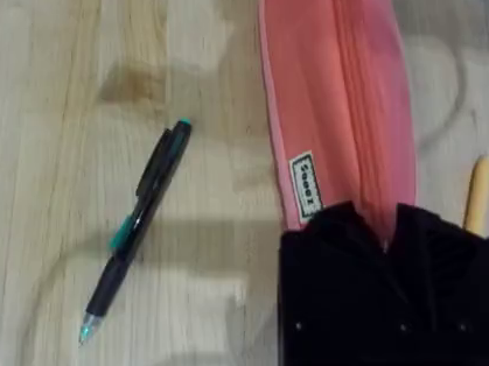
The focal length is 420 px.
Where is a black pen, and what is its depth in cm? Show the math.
Pixel: (134, 226)
Endpoints: (79, 341), (184, 119)
Size in the image = sqrt((184 - 79)**2 + (341 - 119)**2) = 246 px
True size ~ 14.7 cm
Distance from the camera = focal length * true size / size in the image = 420 * 14.7 / 246 = 25.1 cm
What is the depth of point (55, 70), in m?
0.284
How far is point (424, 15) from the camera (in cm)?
30.9
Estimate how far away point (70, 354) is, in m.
0.247
